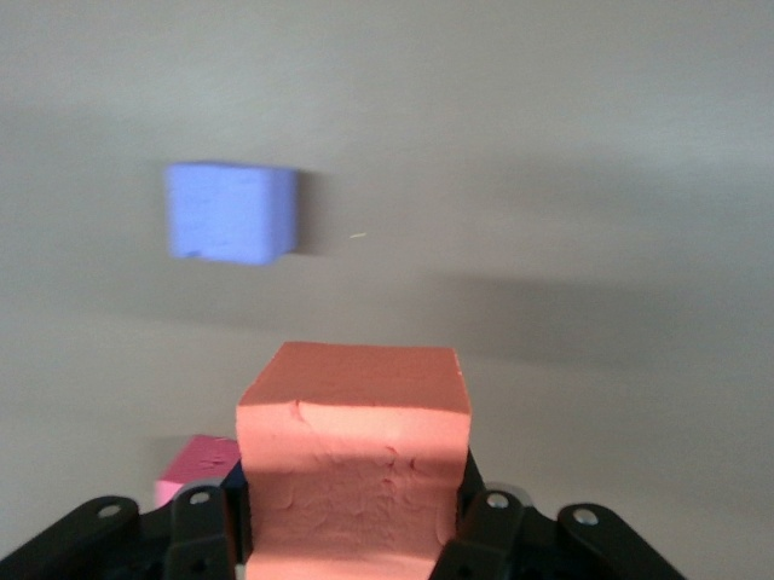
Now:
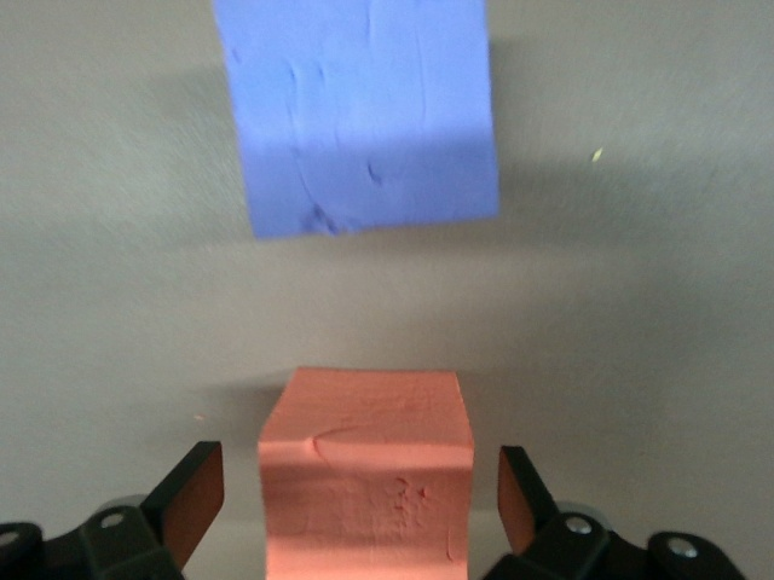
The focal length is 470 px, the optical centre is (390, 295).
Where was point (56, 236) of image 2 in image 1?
[94, 221]
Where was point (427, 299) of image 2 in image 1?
[268, 287]
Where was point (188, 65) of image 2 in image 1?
[166, 156]
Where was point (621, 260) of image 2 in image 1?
[364, 287]
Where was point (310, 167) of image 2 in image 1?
[192, 233]
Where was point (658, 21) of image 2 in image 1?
[389, 177]
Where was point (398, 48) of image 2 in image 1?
[228, 197]
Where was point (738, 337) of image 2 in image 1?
[422, 337]
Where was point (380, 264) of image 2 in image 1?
[247, 265]
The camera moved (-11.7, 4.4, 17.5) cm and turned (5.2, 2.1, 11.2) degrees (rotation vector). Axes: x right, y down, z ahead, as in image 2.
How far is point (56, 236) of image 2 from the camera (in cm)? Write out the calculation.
Match in image 1: (94, 221)
Lens distortion: small
With the camera's turn undone = (94, 221) rotated by (-5.2, -2.1, -11.2) degrees = (66, 324)
Shift in y = 324 - 236 = 88 px
Pixels from centre = 324 - 295 = 29 px
Depth = (focal length * move down - pixels from centre * move ahead) / shift = (470 * 4.4 - 29 * 17.5) / 88 = (2068 - 507.5) / 88 = 1560.5 / 88 = 17.7 cm
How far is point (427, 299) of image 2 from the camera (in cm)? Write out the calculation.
Match in image 1: (268, 287)
Lens distortion: small
With the camera's turn undone = (268, 287) rotated by (-5.2, -2.1, -11.2) degrees = (254, 356)
Shift in x = 254 - 427 = -173 px
Pixels from centre = 254 - 390 = -136 px
Depth = (focal length * move right - pixels from centre * move ahead) / shift = (470 * (-11.7) - (-136) * 17.5) / (-173) = (-5499 - (-2380)) / (-173) = -3119 / (-173) = 18.0 cm
